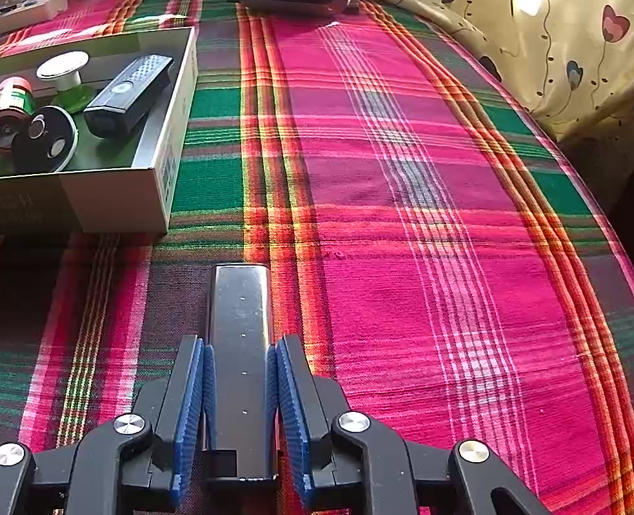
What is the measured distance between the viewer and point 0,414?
3.81 inches

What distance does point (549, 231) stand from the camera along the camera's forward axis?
18.7cm

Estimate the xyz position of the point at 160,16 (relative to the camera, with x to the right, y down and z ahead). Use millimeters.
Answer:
(-144, -242, 320)

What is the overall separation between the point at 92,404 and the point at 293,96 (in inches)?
8.04

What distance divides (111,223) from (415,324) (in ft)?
0.41

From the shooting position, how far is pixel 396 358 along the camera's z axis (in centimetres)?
13.5

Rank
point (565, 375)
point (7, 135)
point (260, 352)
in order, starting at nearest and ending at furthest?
point (260, 352), point (565, 375), point (7, 135)

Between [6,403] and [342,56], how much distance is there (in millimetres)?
309

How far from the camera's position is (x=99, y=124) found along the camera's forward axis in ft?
0.57

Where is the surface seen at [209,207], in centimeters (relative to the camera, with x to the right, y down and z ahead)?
(-4.6, -2.2, 16.6)

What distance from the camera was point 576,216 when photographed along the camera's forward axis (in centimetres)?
20.0

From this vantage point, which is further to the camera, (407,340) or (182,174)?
(182,174)

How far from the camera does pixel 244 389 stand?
0.360 feet

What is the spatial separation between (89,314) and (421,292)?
127mm

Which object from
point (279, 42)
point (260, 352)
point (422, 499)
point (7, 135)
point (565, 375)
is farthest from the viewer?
point (279, 42)

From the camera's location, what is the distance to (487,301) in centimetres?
15.5

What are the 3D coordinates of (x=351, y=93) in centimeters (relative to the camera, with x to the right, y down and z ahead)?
(2.6, -10.6, 24.5)

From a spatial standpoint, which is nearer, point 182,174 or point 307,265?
point 307,265

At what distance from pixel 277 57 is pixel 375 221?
0.17 metres

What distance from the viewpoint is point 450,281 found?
15.9 cm

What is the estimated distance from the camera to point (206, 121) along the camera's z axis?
20.8cm

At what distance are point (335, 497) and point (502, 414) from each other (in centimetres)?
8.7

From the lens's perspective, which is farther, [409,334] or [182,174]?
[182,174]
